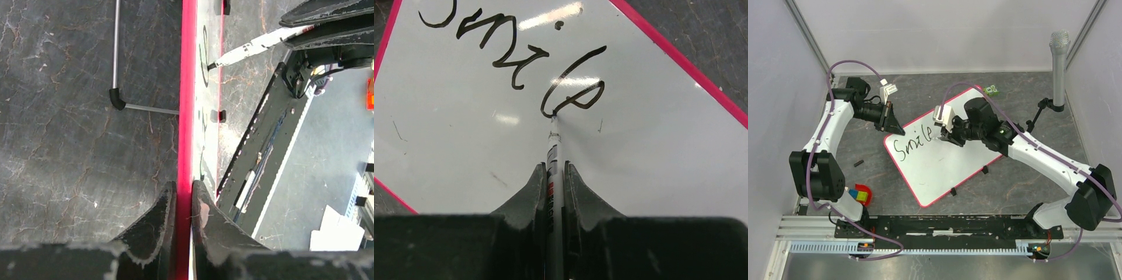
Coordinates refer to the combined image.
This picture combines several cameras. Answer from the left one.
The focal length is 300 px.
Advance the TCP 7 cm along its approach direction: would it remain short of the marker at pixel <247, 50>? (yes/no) yes
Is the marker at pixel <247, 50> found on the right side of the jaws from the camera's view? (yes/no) yes
